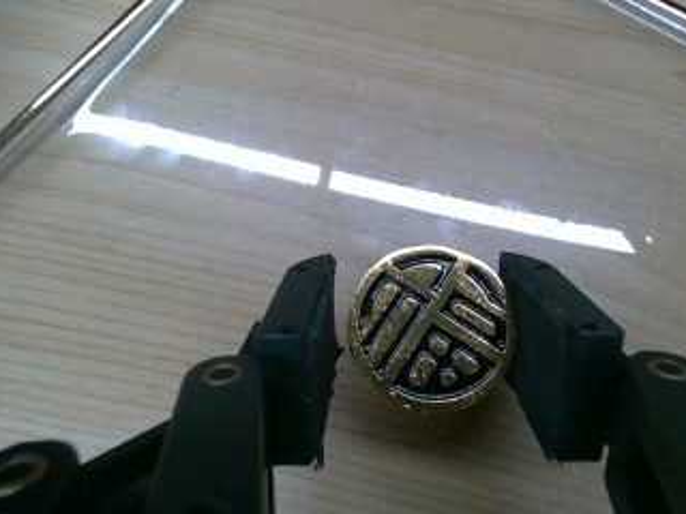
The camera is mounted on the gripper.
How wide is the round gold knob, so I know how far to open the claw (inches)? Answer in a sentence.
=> I'd put it at 1.2 inches.
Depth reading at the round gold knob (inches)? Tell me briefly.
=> Close to 3.3 inches.
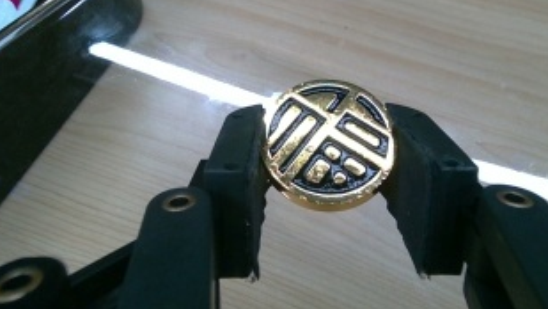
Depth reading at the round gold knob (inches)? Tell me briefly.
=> Close to 3.3 inches.
